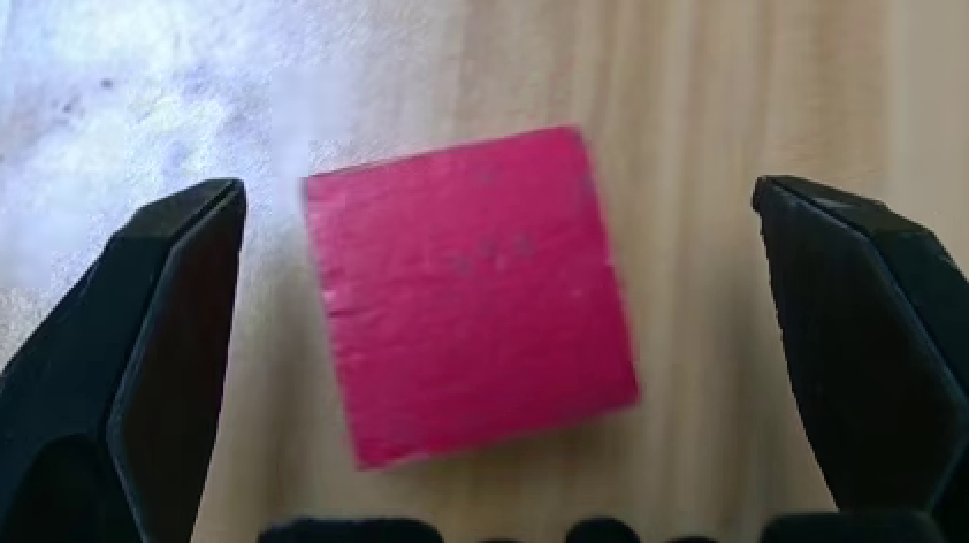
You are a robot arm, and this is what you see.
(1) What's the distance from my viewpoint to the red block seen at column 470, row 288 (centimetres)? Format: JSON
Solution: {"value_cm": 11.6}
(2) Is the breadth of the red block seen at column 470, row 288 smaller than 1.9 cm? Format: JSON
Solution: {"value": false}
